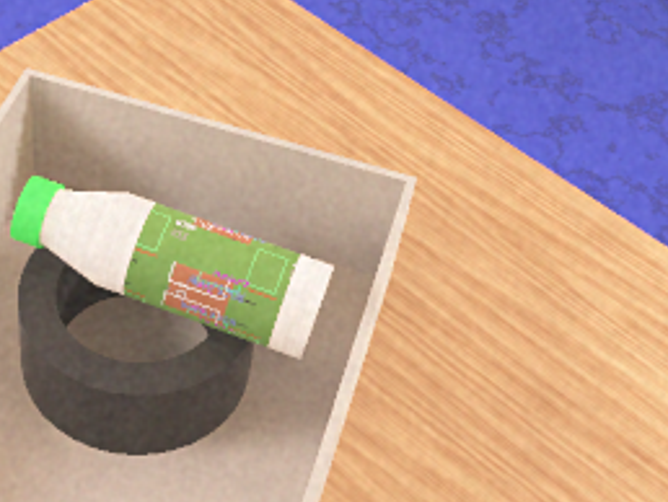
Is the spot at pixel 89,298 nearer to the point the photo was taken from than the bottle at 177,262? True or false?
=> false
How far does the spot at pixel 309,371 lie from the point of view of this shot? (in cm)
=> Around 64.2 centimeters.
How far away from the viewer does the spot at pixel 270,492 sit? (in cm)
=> The spot at pixel 270,492 sits about 59.6 centimeters away.
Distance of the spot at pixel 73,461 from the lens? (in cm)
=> It's roughly 59.0 centimeters from the lens.
